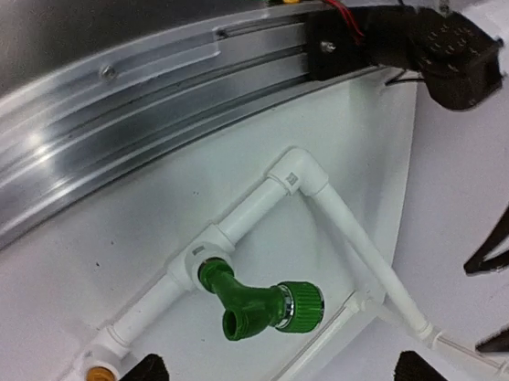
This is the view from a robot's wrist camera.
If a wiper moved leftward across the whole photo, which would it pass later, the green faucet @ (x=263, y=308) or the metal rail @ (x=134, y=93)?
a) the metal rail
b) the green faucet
a
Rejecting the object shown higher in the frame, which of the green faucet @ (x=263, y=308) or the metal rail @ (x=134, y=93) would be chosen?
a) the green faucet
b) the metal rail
a
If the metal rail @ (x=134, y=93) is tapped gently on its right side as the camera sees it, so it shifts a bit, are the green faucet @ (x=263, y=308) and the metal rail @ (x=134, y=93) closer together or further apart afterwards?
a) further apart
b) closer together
a
